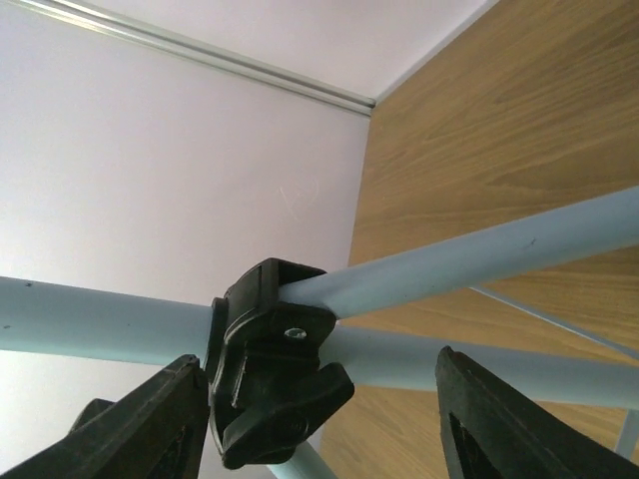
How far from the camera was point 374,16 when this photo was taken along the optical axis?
0.538m

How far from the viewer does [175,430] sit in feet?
0.245

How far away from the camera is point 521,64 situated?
378mm

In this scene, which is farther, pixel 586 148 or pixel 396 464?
pixel 396 464

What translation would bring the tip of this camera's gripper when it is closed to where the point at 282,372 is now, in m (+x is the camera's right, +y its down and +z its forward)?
(-0.010, 0.001, 0.004)

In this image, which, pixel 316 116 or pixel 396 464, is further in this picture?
pixel 316 116

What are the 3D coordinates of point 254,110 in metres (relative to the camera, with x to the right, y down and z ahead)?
(-0.123, -0.241, 0.717)

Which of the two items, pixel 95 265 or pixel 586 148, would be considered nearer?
pixel 586 148

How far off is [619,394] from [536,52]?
1.069 feet

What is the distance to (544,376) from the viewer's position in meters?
0.145

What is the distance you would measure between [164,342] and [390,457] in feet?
1.445

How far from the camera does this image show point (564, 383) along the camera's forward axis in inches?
5.85

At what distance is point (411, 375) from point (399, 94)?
1.916 ft

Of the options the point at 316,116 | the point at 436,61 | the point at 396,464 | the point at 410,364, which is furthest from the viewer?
the point at 316,116

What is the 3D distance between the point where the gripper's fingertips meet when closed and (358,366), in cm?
2.8

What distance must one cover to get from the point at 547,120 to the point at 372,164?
361 millimetres

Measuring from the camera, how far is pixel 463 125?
45.1cm

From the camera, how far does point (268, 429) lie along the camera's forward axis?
0.091 meters

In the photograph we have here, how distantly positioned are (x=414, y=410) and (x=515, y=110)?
1.088 ft

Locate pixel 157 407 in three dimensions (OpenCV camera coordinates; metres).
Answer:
(-0.028, 0.029, 0.067)

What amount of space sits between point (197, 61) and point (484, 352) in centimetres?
70.7

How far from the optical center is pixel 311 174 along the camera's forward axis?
744 millimetres

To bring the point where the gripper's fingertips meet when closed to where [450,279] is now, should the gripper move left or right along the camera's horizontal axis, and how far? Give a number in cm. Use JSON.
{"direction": "right", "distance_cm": 3.0}

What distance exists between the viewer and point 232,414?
10.2 cm

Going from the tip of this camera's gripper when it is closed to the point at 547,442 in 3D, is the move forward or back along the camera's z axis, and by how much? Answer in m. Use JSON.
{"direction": "back", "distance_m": 0.041}

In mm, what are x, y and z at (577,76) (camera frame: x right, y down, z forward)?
(209, -134, 315)

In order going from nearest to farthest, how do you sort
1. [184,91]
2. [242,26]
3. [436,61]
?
[436,61] < [242,26] < [184,91]
